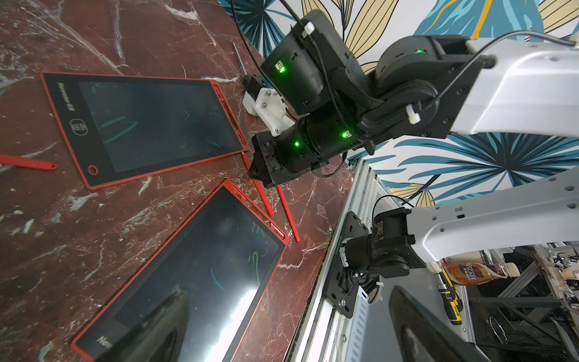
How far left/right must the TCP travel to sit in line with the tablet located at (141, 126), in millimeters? Lining my fingers up with the tablet located at (141, 126) takes a sideways move of 200mm left.
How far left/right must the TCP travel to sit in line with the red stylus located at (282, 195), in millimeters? Lining my fingers up with the red stylus located at (282, 195) takes a sideways move of 12mm left.
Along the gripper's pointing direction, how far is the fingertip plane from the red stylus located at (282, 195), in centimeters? The along-axis distance from the fingertips to the red stylus located at (282, 195) works out to 27cm.
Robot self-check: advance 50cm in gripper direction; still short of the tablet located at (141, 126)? no
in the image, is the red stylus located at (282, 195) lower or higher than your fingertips The red stylus located at (282, 195) is higher in the image.
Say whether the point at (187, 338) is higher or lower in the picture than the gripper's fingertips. The point at (187, 338) is lower in the picture.
